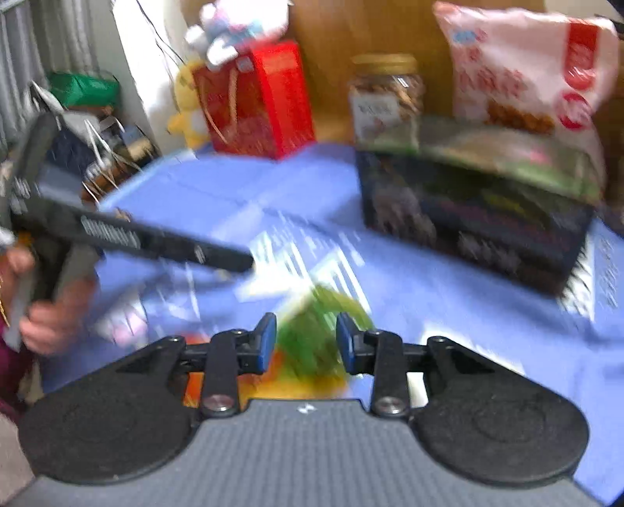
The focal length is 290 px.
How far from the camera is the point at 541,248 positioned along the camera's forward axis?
0.147 m

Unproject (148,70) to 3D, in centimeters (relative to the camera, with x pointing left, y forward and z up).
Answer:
(42.8, 59.6, 48.4)

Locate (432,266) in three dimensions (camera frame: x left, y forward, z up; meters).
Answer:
(-0.097, 0.206, -0.014)

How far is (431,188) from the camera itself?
19.4 centimetres

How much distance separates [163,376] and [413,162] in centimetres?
19.9

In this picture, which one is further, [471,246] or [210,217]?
[210,217]

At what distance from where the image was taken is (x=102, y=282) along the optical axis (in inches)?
11.71

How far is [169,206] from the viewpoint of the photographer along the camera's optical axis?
40.4 cm

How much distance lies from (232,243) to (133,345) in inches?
5.62

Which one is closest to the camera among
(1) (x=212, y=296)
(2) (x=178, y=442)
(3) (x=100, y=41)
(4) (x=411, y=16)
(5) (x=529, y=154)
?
(2) (x=178, y=442)

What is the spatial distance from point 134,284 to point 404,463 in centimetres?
31.4

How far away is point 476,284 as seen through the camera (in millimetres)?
181

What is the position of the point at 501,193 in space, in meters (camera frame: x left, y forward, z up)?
(-0.127, 0.153, 0.035)

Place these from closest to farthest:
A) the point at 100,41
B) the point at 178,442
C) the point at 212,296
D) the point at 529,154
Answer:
1. the point at 178,442
2. the point at 529,154
3. the point at 212,296
4. the point at 100,41

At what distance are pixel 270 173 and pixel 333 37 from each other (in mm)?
252

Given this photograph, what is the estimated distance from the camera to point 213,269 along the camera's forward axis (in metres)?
0.167

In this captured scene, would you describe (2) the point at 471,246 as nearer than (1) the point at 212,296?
Yes

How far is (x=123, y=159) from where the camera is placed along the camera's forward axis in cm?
66.6

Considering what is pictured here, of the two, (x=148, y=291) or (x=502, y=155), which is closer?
(x=502, y=155)

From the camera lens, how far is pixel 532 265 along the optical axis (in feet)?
0.517

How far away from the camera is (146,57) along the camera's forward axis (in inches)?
22.66

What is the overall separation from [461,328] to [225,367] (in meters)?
0.153

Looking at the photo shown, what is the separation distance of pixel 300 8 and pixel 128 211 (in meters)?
0.458
